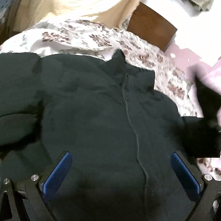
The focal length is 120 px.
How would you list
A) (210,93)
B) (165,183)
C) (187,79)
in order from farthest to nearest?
(187,79)
(165,183)
(210,93)

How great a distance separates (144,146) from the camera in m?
0.26

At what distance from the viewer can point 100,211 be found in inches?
5.18

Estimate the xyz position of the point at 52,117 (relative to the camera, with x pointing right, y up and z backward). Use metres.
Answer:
(-0.102, -0.011, -0.191)

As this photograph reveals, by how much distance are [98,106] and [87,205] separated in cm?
20.2

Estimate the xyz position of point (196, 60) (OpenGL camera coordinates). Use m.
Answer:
(0.991, 0.616, -1.033)

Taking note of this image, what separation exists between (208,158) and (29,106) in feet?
2.11

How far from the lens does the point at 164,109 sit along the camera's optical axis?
0.41 metres

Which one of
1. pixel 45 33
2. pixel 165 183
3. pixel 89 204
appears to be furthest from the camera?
pixel 45 33

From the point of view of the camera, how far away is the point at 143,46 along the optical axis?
1156 mm

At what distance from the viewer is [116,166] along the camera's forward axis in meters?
0.20

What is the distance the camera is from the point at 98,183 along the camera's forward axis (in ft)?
0.54

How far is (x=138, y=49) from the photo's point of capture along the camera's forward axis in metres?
1.00

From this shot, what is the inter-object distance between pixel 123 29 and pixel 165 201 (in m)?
1.64

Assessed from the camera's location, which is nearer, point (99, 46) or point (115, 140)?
point (115, 140)

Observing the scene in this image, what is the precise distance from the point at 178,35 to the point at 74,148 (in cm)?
200.2

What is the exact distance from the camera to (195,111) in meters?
0.62

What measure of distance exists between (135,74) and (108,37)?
583 mm

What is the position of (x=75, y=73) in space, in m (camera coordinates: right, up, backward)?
(-0.091, 0.097, -0.288)

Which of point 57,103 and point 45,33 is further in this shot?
point 45,33

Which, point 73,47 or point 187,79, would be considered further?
point 187,79

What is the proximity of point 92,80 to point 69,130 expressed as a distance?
0.16m

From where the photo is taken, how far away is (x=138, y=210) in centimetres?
15.2
